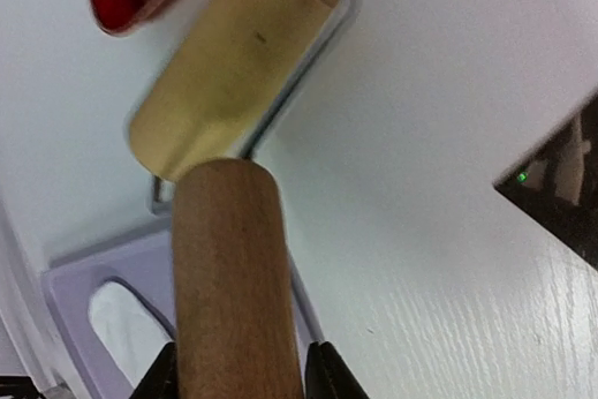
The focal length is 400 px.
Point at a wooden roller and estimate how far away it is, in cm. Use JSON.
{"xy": [236, 341], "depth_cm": 7.2}
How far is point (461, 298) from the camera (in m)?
0.112
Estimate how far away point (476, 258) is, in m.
0.107
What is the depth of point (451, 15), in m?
0.098
